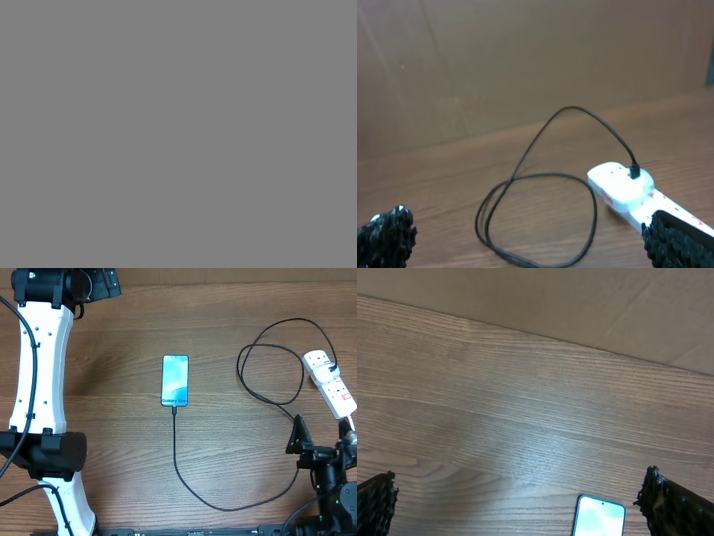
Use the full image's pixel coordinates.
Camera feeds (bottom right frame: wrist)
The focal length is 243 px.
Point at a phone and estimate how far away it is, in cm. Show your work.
Location: (598, 517)
Edge pixels: (575, 515), (625, 520)
Apparent span = √((625 − 575)² + (520 − 515)²) = 50 px
Actual span ≈ 7.9 cm
Depth = focal length × actual span / apparent span = 243 × 7.9 / 50 = 38.4 cm
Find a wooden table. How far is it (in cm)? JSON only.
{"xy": [494, 402], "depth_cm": 40.6}
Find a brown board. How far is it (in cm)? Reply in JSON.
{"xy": [571, 298], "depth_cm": 34.4}
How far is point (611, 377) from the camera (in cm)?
43.7
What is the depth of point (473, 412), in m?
0.40
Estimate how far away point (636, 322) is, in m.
0.36
